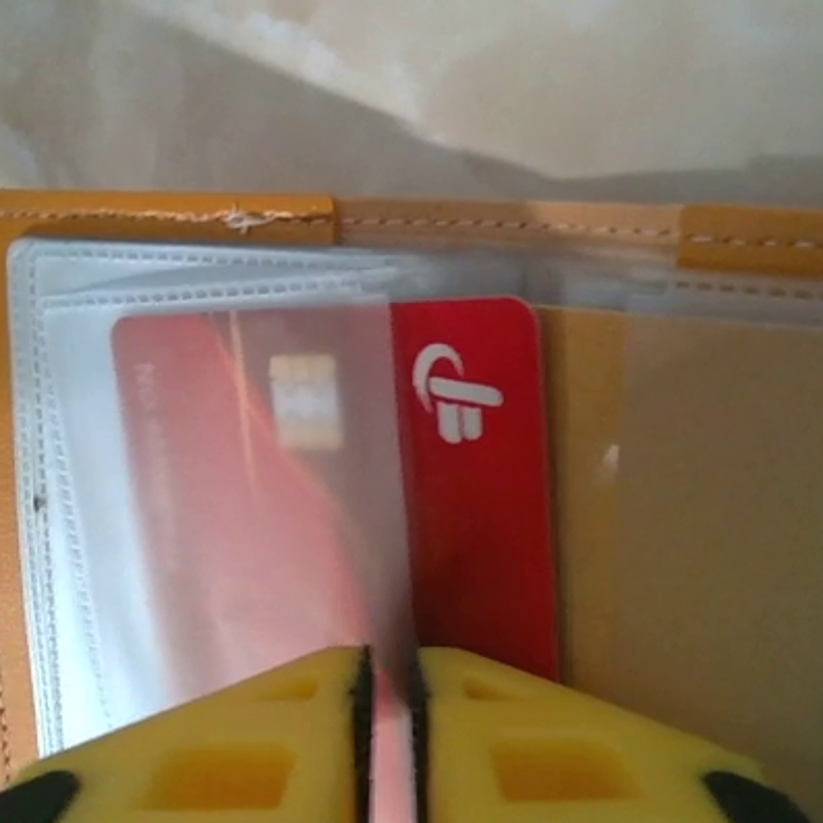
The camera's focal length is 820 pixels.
**up or down, end-effector frame, gripper line to the red card at (x=467, y=353), how far**
0.039 m up.

**The wallet at (x=799, y=399) sideways from the fingers: how far?**
0.034 m to the right.

**Give the along-axis distance from the fingertip plane to the red card at (x=467, y=353).**
0.006 m.

**Compute the up-down displacement of the wallet at (x=799, y=399) from the gripper's pointing axis in the gripper's frame.**
0.041 m up.

**depth of the wallet at (x=799, y=399)**
0.068 m.

